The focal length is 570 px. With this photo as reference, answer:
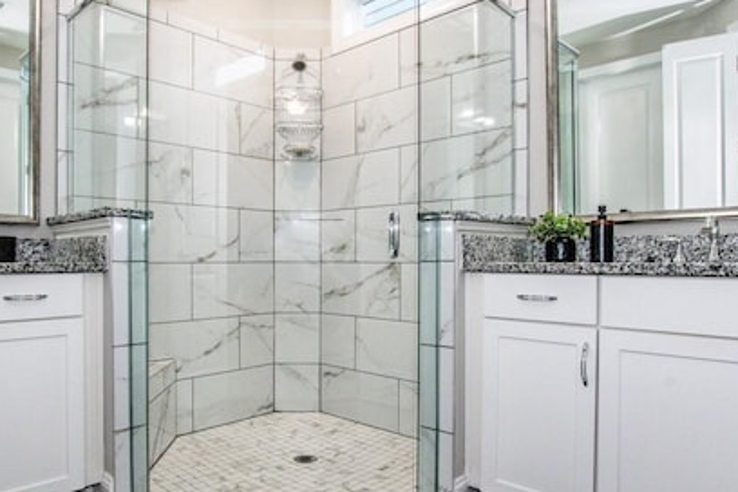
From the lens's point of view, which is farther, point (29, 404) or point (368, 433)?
point (368, 433)

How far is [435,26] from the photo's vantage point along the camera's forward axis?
266cm

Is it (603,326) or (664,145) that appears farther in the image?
(664,145)

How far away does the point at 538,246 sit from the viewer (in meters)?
2.35

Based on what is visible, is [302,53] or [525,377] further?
[302,53]

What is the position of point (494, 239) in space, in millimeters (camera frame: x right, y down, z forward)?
(451, -22, 2146)

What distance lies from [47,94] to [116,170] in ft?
1.43

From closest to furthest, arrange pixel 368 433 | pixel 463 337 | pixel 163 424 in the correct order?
pixel 463 337
pixel 163 424
pixel 368 433

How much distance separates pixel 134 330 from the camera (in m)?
1.92

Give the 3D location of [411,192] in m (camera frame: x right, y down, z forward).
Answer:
(0.21, -0.27, 2.98)

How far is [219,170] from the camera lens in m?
3.00

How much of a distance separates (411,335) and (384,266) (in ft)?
1.26

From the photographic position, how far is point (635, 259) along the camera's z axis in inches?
84.7

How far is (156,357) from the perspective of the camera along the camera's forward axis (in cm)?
242

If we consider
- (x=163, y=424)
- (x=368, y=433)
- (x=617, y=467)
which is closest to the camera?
(x=617, y=467)

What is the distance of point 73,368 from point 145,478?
18.1 inches

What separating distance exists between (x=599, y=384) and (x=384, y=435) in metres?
1.39

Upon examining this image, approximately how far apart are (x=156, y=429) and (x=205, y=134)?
4.97 ft

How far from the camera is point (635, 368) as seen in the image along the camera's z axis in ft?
5.53

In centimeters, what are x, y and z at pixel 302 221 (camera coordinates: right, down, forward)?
(-38, -14, 322)

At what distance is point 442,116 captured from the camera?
2.53 metres

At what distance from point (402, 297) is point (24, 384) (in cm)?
178

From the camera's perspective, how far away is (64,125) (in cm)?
233
